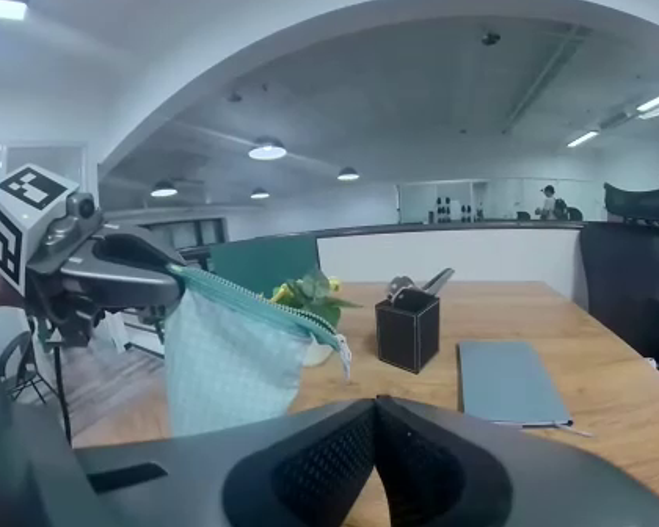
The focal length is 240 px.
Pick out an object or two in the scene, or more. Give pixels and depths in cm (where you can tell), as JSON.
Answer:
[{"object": "pouch", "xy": [231, 363], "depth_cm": 19.2}, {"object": "office chair", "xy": [640, 290]}]

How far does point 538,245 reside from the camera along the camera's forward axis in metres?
0.672

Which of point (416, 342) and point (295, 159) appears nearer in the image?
point (416, 342)

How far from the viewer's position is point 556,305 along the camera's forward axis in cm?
48.0

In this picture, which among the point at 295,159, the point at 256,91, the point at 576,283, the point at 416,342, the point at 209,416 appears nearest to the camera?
the point at 209,416

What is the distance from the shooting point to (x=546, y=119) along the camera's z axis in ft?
10.200

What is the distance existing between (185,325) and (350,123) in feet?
14.756

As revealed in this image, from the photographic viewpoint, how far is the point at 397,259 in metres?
0.927

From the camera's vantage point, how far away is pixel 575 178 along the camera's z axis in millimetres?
3193

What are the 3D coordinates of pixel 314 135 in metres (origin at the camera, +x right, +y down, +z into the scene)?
(-0.332, -2.347, 4.161)

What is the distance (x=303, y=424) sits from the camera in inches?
3.01

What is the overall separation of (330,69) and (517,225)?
10.205 ft

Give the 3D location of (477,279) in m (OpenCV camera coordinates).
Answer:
(0.571, 0.060, 0.801)

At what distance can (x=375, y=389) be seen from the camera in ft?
1.146

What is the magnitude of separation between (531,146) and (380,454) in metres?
5.857

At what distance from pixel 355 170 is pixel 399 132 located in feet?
3.932

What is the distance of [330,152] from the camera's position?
468.8 centimetres

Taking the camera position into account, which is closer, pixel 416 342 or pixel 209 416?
pixel 209 416
